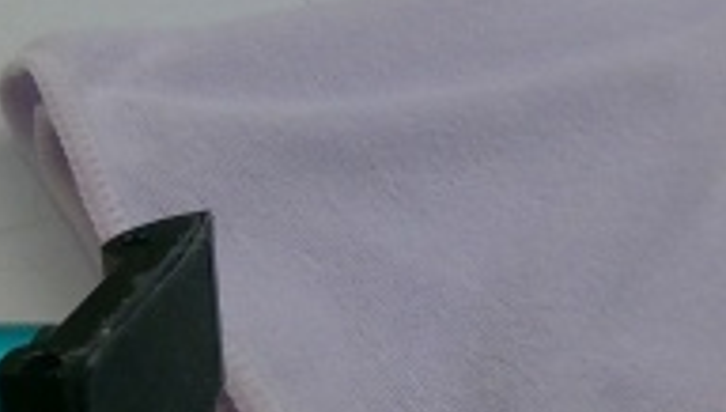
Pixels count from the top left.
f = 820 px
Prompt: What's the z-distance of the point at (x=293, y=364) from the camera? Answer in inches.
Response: approximately 6.2 inches

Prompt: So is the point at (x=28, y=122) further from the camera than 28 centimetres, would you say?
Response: nope

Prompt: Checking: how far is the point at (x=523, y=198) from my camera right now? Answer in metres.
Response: approximately 0.211 metres

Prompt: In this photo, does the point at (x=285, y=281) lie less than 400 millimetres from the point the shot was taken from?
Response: yep

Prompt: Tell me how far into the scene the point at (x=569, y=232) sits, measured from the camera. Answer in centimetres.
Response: approximately 20.6 centimetres

